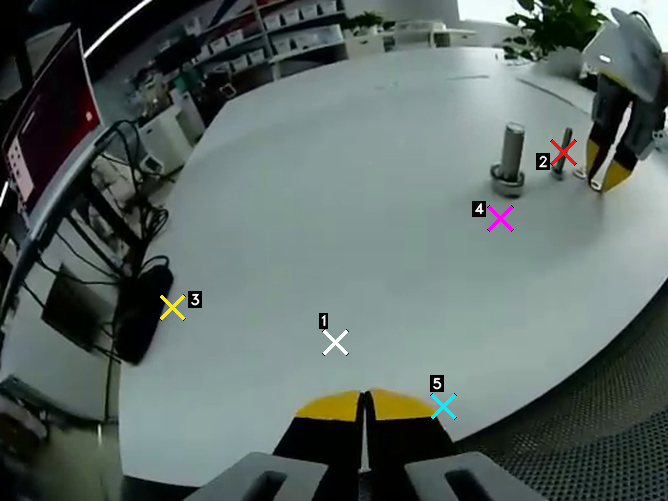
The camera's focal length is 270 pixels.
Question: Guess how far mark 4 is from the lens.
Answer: It's about 194mm away.

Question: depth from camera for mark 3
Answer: The depth is 235mm.

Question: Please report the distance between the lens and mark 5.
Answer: I'd estimate 122mm.

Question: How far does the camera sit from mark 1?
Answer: I'd estimate 168mm.

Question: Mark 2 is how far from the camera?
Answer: 184mm or so.

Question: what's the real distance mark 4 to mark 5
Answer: Close to 159mm.

